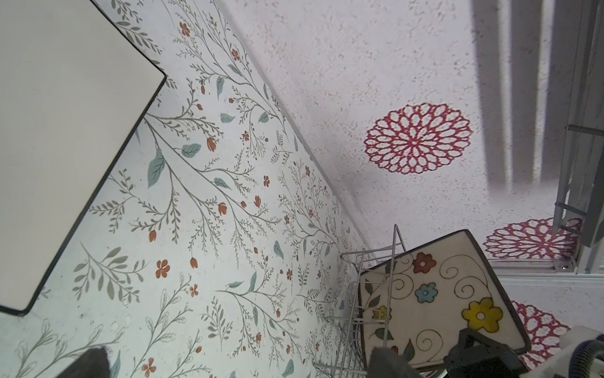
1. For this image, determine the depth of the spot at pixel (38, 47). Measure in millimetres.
About 175 mm from the camera.
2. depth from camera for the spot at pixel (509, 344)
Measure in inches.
Estimated at 16.2 in.
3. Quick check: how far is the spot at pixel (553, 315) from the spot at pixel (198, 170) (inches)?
Just about 34.4 in.
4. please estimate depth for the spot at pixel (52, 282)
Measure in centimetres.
The depth is 16.2 cm.
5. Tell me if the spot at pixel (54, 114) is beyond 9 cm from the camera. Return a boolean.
true
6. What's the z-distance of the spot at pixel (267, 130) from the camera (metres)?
The spot at pixel (267, 130) sits about 0.443 m away.
